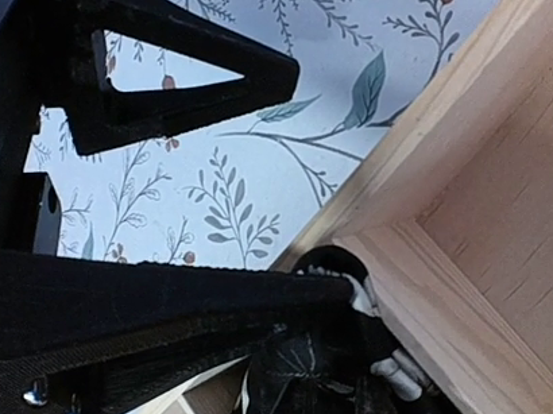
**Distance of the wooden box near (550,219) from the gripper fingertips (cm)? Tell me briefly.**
7.9 centimeters, roughly.

